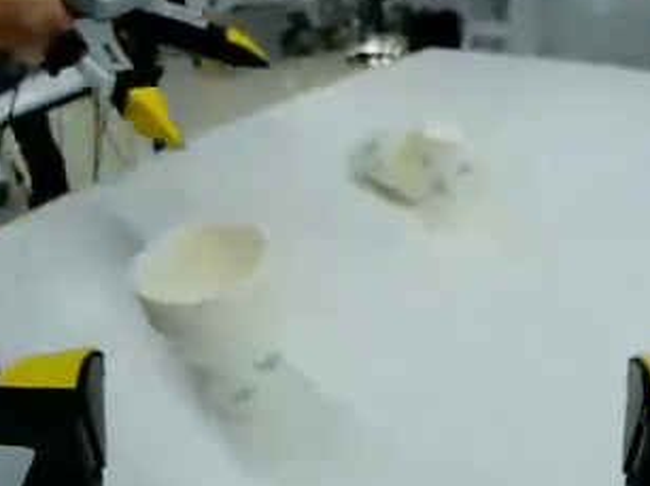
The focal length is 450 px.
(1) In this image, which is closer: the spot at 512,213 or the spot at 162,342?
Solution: the spot at 162,342
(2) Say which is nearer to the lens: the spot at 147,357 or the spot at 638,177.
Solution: the spot at 147,357
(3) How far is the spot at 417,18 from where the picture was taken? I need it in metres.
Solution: approximately 4.300 m
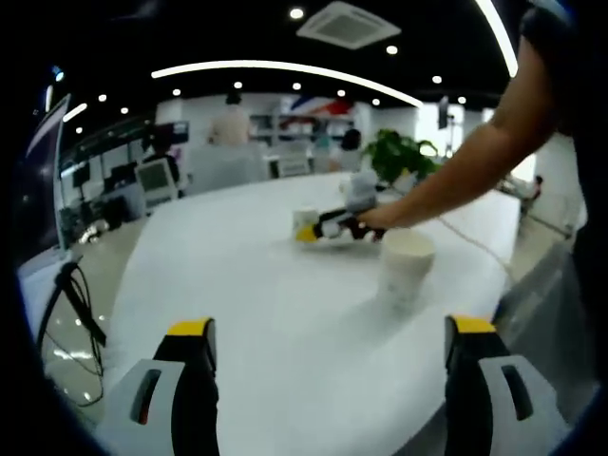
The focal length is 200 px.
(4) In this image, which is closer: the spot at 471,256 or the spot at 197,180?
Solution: the spot at 471,256
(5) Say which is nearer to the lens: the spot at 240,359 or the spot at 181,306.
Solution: the spot at 240,359
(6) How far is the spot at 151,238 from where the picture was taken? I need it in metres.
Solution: approximately 0.471 m
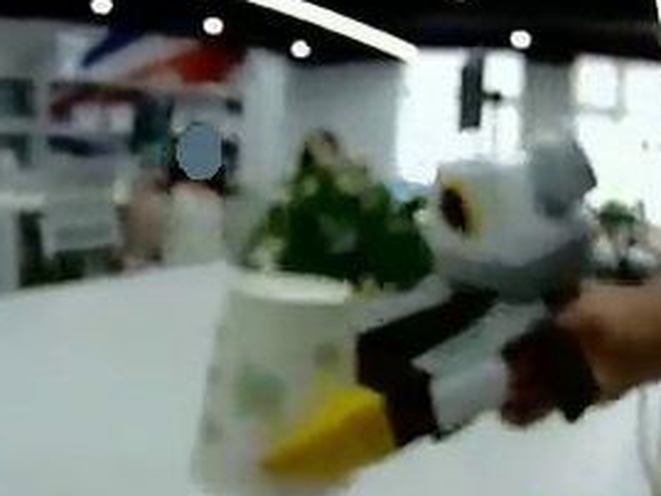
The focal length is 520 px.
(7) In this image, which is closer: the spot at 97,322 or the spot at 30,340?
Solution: the spot at 30,340
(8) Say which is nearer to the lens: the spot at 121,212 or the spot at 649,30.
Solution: the spot at 121,212
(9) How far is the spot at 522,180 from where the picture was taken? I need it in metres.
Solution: approximately 0.222 m
